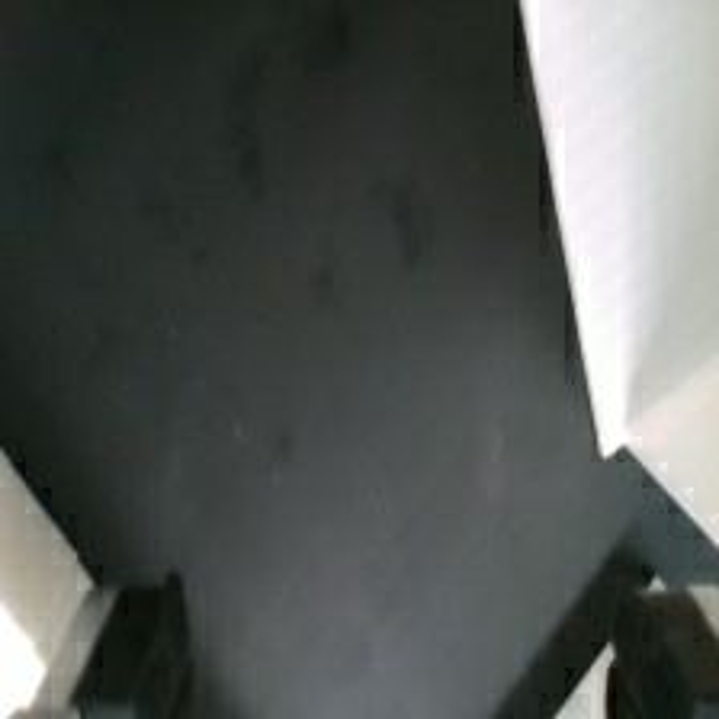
Relative to the camera, the point at (441, 605) sits at a depth of 19 cm.
The estimated depth of the point at (255, 242) from the camera is 16 cm.
As the crow flies, the point at (255, 242) to the point at (441, 605) is 10 cm.
Measured from the camera, the farther of the point at (203, 646) and the point at (174, 171) is the point at (203, 646).
The estimated depth of the point at (133, 534) from the camera is 17 cm.
